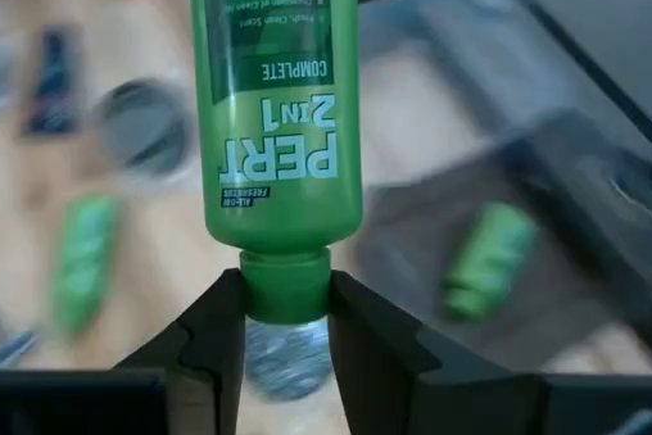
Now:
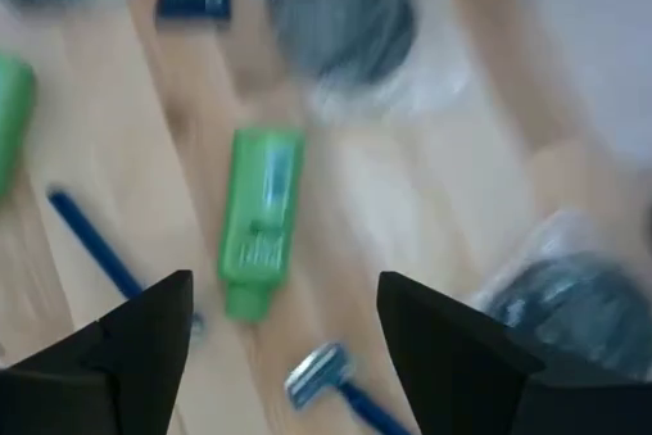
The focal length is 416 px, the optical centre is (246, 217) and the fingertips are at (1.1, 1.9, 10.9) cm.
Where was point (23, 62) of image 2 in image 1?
out of view
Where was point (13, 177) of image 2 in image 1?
out of view
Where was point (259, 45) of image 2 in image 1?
[93, 151]
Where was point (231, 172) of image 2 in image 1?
[61, 228]
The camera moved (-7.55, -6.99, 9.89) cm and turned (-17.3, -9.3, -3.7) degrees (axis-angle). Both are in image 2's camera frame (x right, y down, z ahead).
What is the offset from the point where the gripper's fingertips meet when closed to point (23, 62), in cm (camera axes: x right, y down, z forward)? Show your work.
Same point in image 1: out of view, so can't triangulate
Depth ≈ 23.5 cm
Right of the camera ≈ -12.7 cm
Down from the camera ≈ -8.9 cm
Offset = (right, down, depth) - fingertips = (-12.7, -8.9, 23.5) - (1.1, 1.9, 10.9) = (-13.8, -10.8, 12.6) cm
Is that point where the fingertips would close? no
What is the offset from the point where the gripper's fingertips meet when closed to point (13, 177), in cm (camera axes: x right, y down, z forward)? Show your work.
Same point in image 1: out of view, so can't triangulate
Depth ≈ 23.9 cm
Right of the camera = (x - centre x) × depth / focal length = (13 - 246) × 23.9 / 416 = -13.4 cm
Down from the camera = (y - centre y) × depth / focal length = (177 - 217) × 23.9 / 416 = -2.3 cm
Offset = (right, down, depth) - fingertips = (-13.4, -2.3, 23.9) - (1.1, 1.9, 10.9) = (-14.5, -4.2, 13.0) cm
Is that point where the fingertips would close? no
